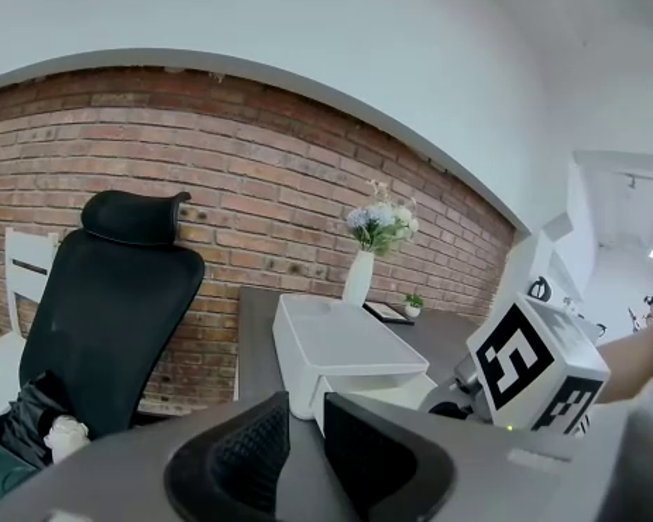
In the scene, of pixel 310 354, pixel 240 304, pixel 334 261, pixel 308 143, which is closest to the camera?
pixel 310 354

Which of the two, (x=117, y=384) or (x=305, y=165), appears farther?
(x=305, y=165)

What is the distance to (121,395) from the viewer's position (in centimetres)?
24.8

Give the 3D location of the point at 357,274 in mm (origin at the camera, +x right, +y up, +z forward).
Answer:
(94, -39, 640)

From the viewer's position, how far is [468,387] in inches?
5.20

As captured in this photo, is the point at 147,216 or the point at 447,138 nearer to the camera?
the point at 147,216

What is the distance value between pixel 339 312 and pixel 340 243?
16.71 inches

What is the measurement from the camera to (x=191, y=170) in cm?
57.1

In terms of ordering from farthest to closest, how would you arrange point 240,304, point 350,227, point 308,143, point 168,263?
point 308,143 → point 350,227 → point 240,304 → point 168,263

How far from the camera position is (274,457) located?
0.237 feet

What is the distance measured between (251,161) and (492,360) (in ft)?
2.419

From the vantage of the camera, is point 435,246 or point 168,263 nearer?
point 168,263

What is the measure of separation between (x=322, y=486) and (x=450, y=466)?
20.3 centimetres

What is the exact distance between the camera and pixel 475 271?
47.04 inches

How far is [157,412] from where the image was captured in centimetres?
62.0

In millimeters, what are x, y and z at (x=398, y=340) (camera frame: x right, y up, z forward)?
(130, -139, 354)

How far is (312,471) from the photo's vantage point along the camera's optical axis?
0.154 metres

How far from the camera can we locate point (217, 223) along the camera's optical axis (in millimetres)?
631

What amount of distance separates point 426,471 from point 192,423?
77mm

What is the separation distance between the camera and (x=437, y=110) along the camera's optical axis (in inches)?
27.82

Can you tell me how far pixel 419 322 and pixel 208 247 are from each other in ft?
2.697

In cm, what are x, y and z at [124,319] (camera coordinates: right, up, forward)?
(-41.6, -10.8, 31.9)

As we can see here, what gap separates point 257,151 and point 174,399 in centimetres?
102.3
